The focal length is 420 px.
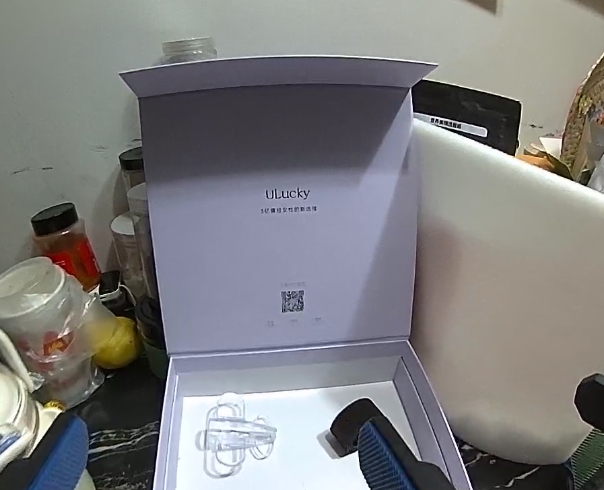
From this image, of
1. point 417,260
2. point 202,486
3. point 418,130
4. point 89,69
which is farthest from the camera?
point 89,69

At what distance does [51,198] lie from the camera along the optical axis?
0.449 m

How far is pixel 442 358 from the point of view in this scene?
13.71 inches

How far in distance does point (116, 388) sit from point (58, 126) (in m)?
0.317

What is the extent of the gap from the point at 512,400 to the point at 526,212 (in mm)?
160

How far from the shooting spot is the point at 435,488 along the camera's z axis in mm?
78

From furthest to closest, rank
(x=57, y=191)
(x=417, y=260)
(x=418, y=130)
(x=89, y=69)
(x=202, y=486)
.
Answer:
(x=57, y=191), (x=89, y=69), (x=417, y=260), (x=418, y=130), (x=202, y=486)

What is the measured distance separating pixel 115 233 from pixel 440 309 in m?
0.360

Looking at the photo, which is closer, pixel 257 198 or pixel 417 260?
pixel 257 198

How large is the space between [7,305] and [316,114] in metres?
0.304

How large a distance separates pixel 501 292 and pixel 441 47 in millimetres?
420

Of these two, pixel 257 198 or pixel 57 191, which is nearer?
pixel 257 198

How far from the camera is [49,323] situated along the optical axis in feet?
0.997

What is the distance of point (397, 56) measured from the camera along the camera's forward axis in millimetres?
531

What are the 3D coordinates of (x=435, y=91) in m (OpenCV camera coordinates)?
(0.137, -0.153, 0.378)

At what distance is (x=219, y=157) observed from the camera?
318 millimetres

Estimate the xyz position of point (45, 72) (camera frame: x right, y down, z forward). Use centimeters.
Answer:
(-28.2, -21.6, 38.5)

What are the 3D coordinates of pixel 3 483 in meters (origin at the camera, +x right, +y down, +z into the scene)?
(-0.062, 0.050, 0.059)

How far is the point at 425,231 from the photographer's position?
348 mm

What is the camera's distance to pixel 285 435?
1.104 ft

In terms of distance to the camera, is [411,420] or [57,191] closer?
[411,420]

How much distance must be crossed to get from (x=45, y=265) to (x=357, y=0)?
0.490 metres

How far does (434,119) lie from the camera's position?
0.386m
